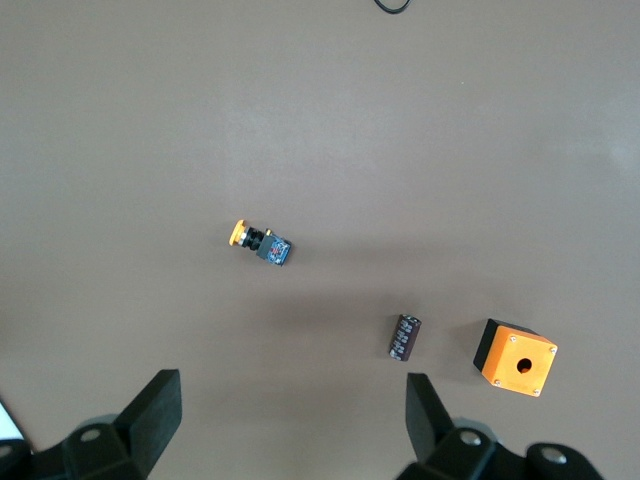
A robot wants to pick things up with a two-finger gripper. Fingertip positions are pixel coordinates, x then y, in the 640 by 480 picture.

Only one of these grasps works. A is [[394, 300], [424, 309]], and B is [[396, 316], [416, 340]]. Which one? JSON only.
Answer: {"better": "B", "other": "misses"}

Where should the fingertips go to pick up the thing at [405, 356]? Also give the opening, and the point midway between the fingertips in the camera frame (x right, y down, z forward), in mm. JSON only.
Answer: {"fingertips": [[388, 330], [417, 339]], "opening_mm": 47, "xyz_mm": [118, 137, 567]}

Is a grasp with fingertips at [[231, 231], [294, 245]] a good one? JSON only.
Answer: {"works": true}

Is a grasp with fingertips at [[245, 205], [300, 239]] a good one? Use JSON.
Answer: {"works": false, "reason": "slips"}

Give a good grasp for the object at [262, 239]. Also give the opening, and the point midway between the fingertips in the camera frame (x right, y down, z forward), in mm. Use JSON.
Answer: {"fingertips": [[253, 258], [271, 222]], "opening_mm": 58, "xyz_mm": [-84, -1, 542]}

